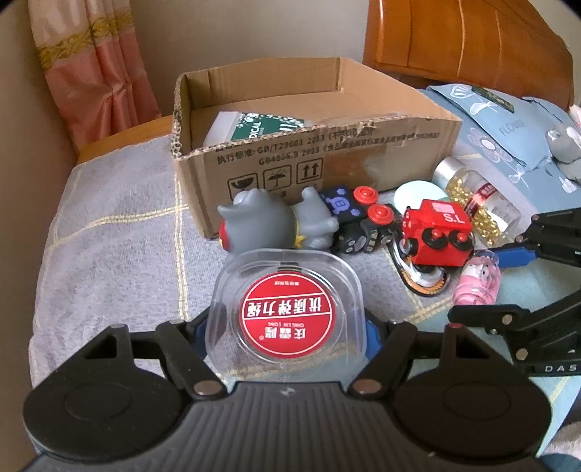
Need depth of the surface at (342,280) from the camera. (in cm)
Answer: 13.4
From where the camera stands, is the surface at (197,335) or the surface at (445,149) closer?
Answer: surface at (197,335)
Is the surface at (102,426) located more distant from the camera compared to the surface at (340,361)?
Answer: No
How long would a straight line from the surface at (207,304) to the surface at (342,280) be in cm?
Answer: 9.2
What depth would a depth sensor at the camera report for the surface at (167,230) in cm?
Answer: 20.9
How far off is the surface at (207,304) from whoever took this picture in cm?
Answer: 17.1
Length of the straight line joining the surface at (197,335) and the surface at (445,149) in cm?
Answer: 25.7
